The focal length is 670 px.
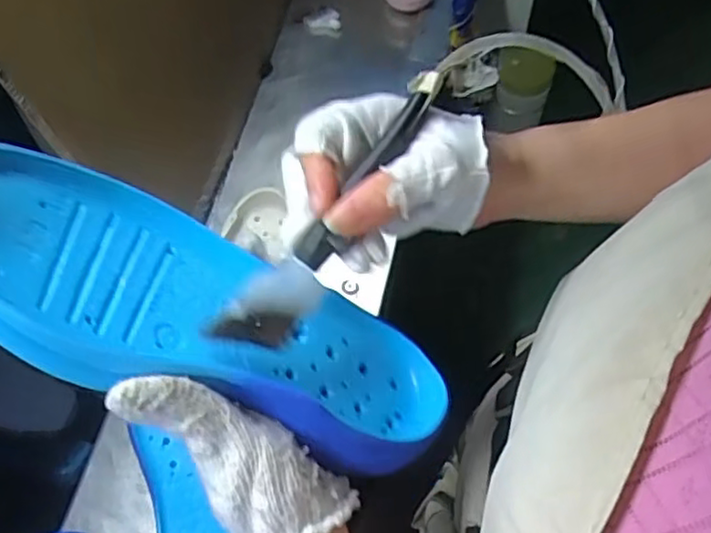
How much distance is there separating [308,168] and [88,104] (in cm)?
140.5

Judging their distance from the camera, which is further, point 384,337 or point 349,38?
point 349,38

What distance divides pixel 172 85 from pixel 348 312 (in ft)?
4.140

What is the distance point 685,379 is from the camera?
0.776 feet

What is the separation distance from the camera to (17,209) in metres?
0.283

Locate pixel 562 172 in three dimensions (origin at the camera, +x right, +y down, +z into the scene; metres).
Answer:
(0.110, -0.050, 0.351)

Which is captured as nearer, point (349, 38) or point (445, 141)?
point (445, 141)

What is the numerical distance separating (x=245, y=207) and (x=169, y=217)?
1.250 ft

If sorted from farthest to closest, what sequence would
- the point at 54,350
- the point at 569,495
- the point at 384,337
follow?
the point at 384,337 > the point at 54,350 > the point at 569,495

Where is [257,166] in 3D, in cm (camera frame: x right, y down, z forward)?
(-11.2, -11.5, 77.7)

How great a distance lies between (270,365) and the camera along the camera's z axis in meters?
0.322

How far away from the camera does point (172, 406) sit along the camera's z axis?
0.275 m

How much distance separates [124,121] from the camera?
1586 mm

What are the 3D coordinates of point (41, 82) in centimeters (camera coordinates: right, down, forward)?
(-67.3, -39.4, 148.1)

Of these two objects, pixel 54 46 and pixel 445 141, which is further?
pixel 54 46

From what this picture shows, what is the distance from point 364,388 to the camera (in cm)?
35.4

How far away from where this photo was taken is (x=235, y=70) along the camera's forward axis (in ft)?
4.737

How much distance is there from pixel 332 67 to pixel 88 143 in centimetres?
96.3

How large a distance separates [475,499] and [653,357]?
0.627ft

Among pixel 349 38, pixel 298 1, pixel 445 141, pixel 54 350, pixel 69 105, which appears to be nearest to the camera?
pixel 54 350

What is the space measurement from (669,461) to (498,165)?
0.530 feet

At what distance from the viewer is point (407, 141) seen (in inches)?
12.79

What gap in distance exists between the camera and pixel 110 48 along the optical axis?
1.382 meters
